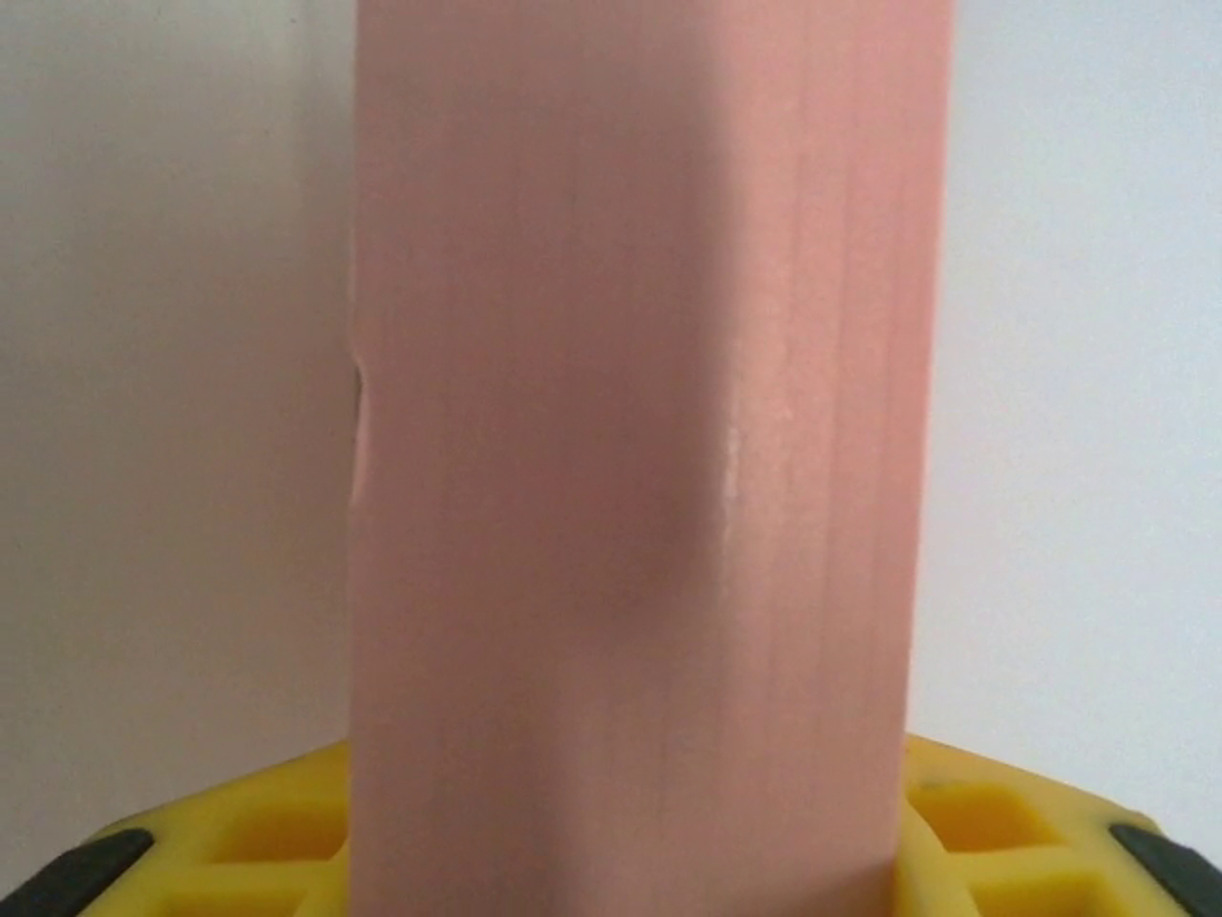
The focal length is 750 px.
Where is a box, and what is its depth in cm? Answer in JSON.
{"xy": [631, 421], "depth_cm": 5.1}
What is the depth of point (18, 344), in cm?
8.0
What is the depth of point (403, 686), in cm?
5.1
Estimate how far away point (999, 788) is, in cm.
7.0
